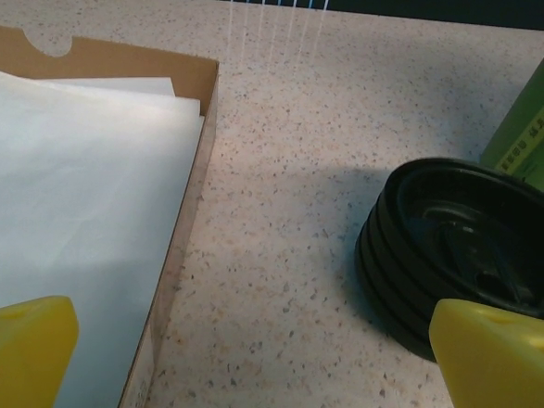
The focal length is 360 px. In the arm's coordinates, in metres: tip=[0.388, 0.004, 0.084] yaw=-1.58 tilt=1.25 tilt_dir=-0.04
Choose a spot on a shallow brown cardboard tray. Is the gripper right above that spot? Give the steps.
Shallow brown cardboard tray: pixel (91, 56)
Spot straight below the gripper: (231, 394)
Gap right in the picture ~ -0.098 m
Gap up in the picture ~ 0.164 m
Picture right, in the arm's axes = (cos(yaw), sin(yaw)) = (cos(-1.58), sin(-1.58)) = (-0.009, -1.000)
Picture up, in the arm's axes = (-sin(yaw), cos(yaw)) = (1.000, -0.009)
Move = gap right * picture right + gap up * picture up = -0.098 * (-0.009, -1.000) + 0.164 * (1.000, -0.009) = (0.165, 0.097) m
Target = tip + move = (0.388, 0.004) + (0.165, 0.097) = (0.553, 0.101) m
Length of the move = sqrt(0.165**2 + 0.097**2) = 0.191 m
Lined up (within 0.02 m)? 0.191 >= 0.02, so no
